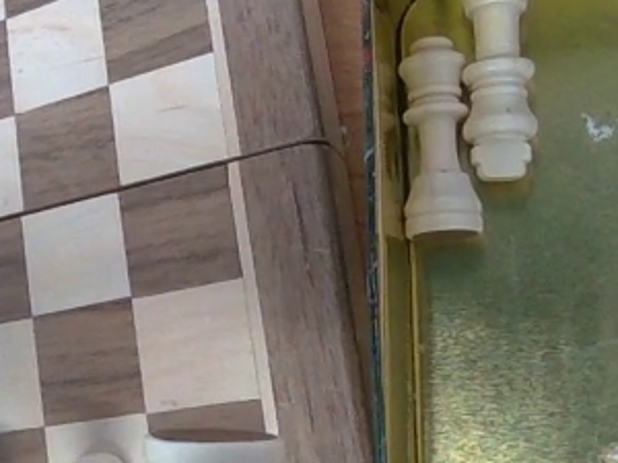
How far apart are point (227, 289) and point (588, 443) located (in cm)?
9.0

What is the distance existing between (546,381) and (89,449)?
0.371ft

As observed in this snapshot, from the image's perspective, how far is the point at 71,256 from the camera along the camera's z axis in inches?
8.24

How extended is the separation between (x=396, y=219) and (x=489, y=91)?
38 mm

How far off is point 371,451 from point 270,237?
0.180 feet

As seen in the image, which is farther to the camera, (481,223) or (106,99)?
(106,99)

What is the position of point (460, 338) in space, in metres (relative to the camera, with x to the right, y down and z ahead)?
(0.036, 0.026, 0.199)

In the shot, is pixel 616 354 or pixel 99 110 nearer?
pixel 616 354

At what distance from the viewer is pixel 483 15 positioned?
0.195 meters

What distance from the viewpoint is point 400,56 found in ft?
0.684

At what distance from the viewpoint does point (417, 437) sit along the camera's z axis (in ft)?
0.640

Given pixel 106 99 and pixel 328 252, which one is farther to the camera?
pixel 106 99

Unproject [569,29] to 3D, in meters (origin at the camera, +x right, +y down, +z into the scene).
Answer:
(0.062, -0.048, 0.205)

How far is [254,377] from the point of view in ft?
0.627

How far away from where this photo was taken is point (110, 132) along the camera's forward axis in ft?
0.693

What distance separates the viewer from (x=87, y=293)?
0.206 m

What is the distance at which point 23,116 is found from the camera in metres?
0.220

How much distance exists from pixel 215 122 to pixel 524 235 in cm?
8.0

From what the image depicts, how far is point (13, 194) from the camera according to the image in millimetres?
217

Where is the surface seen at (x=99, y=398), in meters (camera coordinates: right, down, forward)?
(-0.054, 0.043, 0.201)

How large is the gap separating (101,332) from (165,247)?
0.028 meters
